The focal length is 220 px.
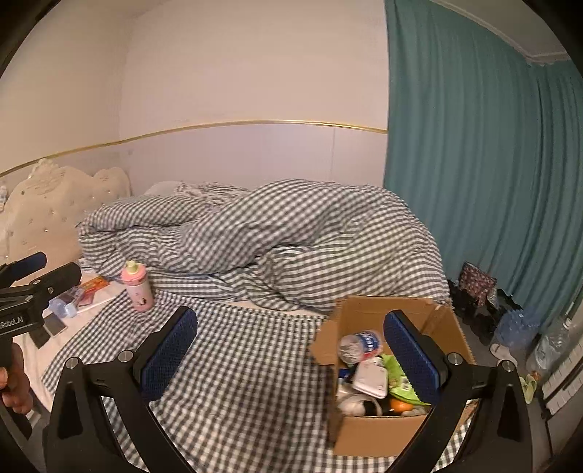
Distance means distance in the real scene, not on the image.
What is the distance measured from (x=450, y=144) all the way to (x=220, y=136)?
1568 millimetres

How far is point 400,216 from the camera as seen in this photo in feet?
2.09

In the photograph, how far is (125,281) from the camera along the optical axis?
518mm

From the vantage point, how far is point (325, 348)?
34.3 centimetres

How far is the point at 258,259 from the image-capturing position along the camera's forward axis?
62.4 centimetres

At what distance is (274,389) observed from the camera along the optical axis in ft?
1.31

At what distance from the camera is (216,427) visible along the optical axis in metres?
0.30

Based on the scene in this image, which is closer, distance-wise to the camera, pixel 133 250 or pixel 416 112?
pixel 133 250

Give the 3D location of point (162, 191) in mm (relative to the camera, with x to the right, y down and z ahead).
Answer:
(-783, -320, 1183)

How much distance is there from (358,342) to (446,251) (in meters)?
1.61

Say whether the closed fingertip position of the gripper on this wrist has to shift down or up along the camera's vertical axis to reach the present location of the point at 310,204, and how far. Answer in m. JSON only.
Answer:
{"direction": "up", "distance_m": 0.140}

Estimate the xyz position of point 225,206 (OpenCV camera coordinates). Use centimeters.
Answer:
(-18.1, -10.3, 58.8)

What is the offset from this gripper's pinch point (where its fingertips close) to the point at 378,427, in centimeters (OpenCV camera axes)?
(11.6, 21.1, 8.1)

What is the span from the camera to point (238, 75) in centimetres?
111.7

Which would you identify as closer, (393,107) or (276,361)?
(276,361)

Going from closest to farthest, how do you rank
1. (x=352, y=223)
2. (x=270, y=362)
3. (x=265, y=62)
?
(x=270, y=362)
(x=352, y=223)
(x=265, y=62)

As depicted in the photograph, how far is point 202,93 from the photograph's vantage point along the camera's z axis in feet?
3.90

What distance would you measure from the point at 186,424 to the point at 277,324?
1.185 ft

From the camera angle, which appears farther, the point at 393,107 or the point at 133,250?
the point at 393,107

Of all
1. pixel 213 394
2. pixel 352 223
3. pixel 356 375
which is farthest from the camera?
pixel 352 223

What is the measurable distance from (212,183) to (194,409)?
1127 mm

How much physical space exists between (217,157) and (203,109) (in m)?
0.37

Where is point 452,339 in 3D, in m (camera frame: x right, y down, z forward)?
(0.331, 0.197, 0.344)

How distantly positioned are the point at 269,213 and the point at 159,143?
1.40 meters

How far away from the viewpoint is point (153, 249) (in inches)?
25.15

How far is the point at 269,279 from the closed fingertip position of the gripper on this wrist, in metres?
0.51

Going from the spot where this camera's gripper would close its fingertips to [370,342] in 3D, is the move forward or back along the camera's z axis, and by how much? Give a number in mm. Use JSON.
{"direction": "forward", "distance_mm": 261}
